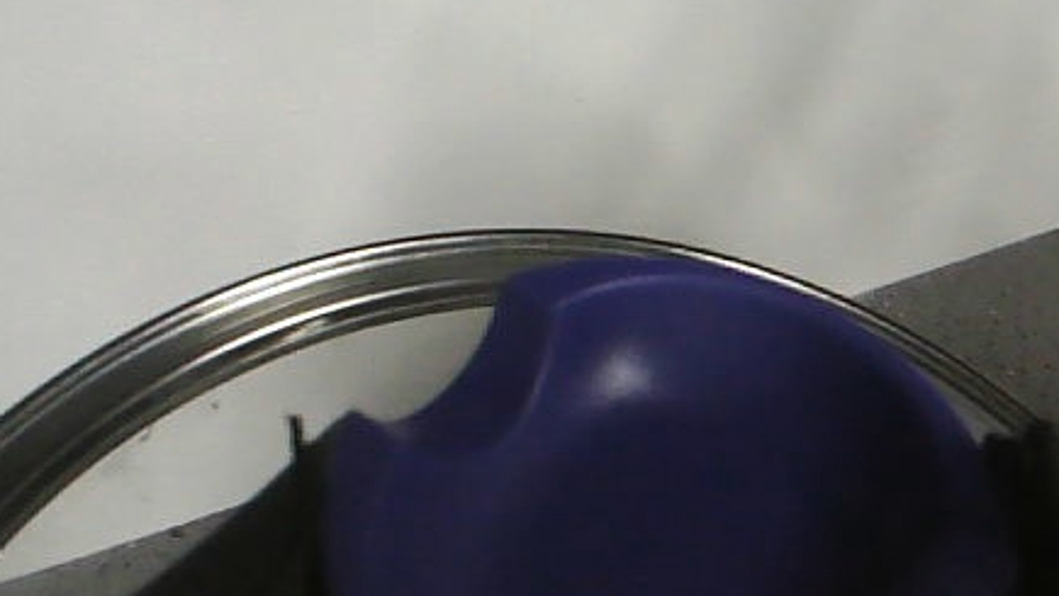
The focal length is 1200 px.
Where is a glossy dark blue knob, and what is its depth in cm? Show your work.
Position in the image: (682, 553)
Edges: (327, 530), (1001, 530)
Span in the image = 1001 − 327 = 674 px
Actual span ≈ 5.6 cm
Depth = focal length × actual span / span in the image = 1200 × 5.6 / 674 = 10.0 cm
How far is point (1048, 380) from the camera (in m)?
0.507
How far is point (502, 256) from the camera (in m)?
0.196
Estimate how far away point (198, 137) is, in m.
0.329
